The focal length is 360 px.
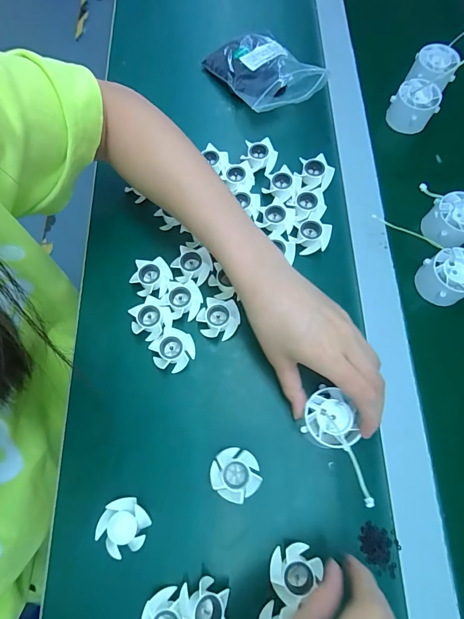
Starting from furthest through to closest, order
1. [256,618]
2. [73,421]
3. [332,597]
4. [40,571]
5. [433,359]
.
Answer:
1. [433,359]
2. [40,571]
3. [73,421]
4. [256,618]
5. [332,597]

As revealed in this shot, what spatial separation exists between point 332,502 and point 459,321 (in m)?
0.475

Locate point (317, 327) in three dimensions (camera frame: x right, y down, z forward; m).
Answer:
(0.064, 0.014, 0.275)

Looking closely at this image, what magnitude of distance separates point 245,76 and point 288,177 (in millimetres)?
143

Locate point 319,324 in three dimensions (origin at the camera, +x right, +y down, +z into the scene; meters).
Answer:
(0.066, 0.011, 0.277)

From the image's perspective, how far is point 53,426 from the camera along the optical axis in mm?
396

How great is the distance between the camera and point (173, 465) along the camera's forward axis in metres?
0.334

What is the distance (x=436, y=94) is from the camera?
44.0 centimetres

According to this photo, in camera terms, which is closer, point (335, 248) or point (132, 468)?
point (132, 468)

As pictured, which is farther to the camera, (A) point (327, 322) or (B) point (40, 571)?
(B) point (40, 571)

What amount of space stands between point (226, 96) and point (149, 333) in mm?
329

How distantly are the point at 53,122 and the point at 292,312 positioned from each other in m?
0.234

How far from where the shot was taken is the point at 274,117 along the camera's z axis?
474 millimetres

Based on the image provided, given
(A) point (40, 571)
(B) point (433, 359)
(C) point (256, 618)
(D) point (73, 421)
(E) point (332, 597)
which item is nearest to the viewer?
(E) point (332, 597)

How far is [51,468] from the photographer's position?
34.5 cm

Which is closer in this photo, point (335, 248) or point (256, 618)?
point (256, 618)

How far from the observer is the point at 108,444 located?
13.19 inches

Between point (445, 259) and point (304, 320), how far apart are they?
0.190 metres

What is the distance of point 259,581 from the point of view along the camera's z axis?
0.974 feet

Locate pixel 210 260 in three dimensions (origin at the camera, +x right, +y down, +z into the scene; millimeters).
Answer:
(-25, -51, 376)

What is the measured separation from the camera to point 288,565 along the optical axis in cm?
28.9

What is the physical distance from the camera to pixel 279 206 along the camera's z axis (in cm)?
39.5

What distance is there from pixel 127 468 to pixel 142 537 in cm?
6.0
